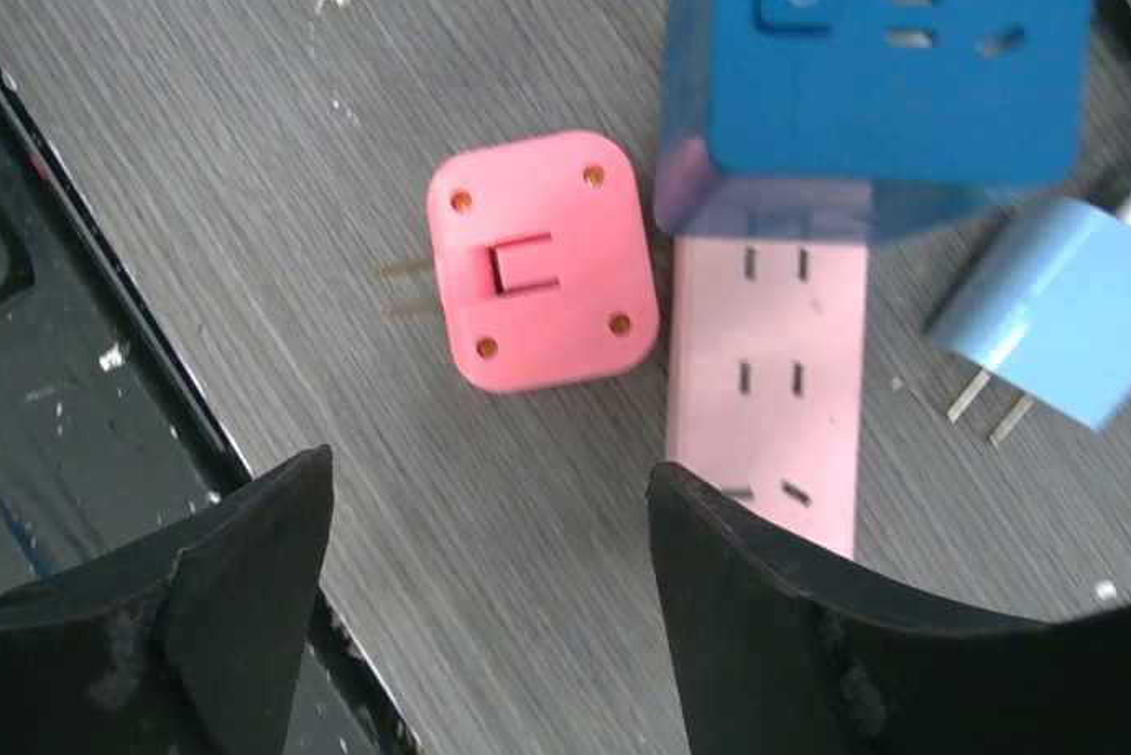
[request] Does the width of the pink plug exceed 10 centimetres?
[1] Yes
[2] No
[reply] 2
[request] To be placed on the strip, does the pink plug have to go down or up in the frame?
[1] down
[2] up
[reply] 1
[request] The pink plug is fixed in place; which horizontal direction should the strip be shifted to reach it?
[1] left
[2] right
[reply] 1
